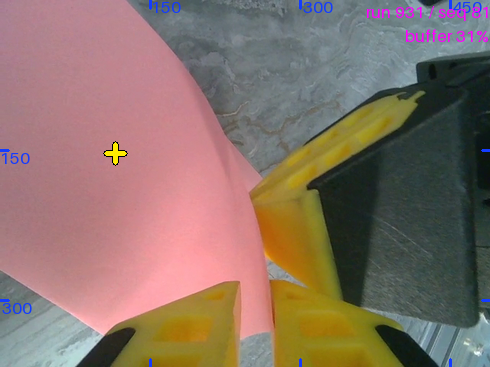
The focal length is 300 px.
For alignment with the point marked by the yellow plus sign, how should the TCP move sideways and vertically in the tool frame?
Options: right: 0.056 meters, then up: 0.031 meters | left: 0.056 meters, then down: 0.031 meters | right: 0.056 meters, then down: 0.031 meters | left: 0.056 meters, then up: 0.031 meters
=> left: 0.056 meters, then up: 0.031 meters
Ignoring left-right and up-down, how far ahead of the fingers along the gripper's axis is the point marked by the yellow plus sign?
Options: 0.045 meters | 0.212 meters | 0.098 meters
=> 0.045 meters
